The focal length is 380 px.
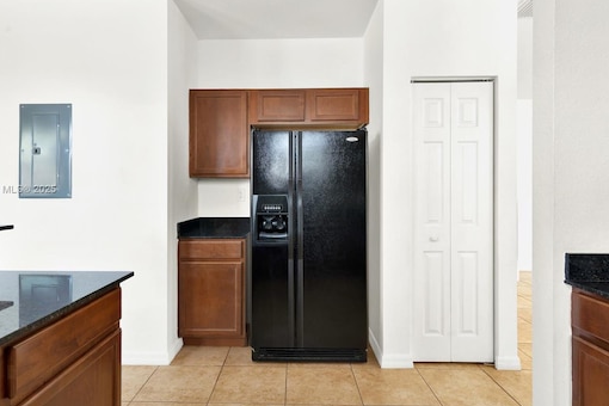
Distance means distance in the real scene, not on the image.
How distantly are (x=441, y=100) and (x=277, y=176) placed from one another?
133cm

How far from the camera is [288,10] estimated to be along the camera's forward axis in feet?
10.1

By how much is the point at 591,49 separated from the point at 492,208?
153 centimetres

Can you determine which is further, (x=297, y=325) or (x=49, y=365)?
(x=297, y=325)

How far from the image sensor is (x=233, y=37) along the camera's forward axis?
362cm

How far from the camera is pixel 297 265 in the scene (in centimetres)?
292

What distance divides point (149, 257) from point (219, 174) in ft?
3.15

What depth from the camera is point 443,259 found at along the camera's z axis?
2914 mm

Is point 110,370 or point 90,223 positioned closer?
point 110,370

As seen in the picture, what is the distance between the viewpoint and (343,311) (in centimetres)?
294

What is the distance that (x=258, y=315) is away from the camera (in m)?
2.95

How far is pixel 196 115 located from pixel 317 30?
1.35 metres

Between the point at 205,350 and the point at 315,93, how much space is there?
7.78 feet

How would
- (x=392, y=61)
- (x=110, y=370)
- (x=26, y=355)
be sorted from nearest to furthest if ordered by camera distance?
(x=26, y=355) < (x=110, y=370) < (x=392, y=61)

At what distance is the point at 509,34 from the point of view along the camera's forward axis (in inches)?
110

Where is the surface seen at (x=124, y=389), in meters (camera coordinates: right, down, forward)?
(-1.16, 1.20, 2.47)

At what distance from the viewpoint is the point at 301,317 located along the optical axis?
2.94 meters

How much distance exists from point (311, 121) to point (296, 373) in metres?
2.05

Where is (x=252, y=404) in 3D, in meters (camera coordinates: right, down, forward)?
(-0.32, 1.21, 2.35)

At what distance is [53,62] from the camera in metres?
2.74

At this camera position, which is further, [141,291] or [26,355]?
[141,291]

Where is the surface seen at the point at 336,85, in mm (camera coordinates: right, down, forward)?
(305, -1155, 3748)

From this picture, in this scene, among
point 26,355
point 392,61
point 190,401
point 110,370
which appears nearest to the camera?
point 26,355
